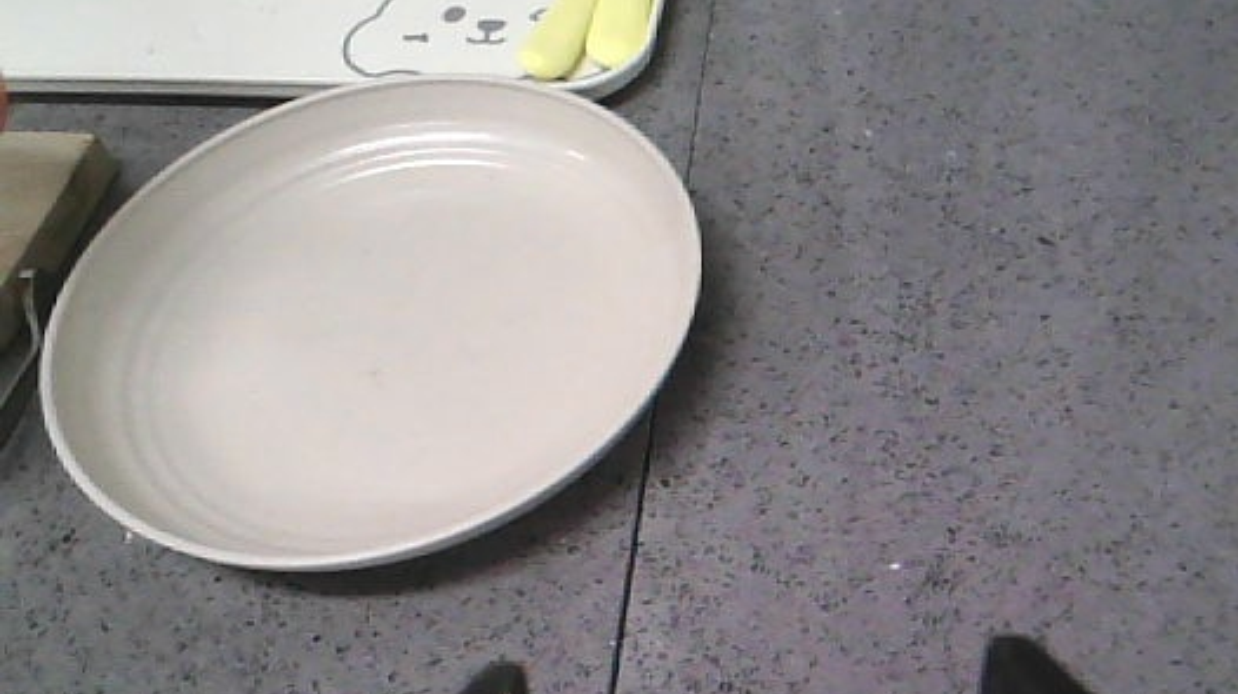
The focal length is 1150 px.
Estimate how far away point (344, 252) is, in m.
0.396
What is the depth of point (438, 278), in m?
0.384
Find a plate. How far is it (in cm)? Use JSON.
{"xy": [401, 299], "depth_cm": 38.0}
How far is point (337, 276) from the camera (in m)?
0.389
